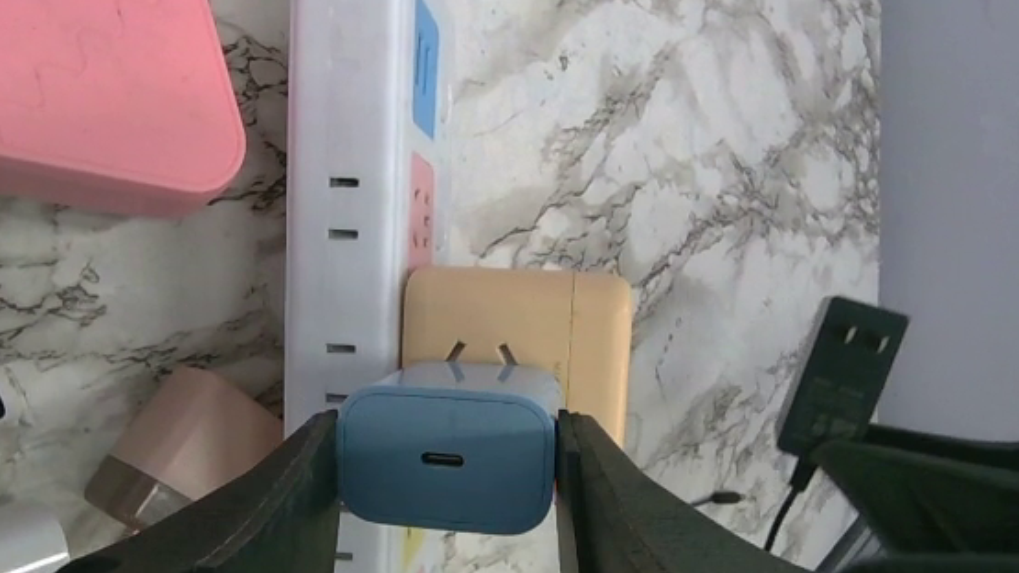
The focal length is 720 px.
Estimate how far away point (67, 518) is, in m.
0.195
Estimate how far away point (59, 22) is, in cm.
14.7
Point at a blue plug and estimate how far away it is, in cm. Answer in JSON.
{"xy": [445, 460], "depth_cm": 14.1}
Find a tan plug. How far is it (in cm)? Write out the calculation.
Pixel: (518, 322)
Edges: (403, 346), (629, 360)
Size in the image = √((629 − 403)² + (360 − 346)²) = 226 px
Actual size ≈ 5.7 cm
Depth = focal length × actual size / size in the image = 720 × 5.7 / 226 = 18.2 cm
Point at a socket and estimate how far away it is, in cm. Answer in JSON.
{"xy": [344, 166], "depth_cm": 17.8}
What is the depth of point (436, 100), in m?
0.214
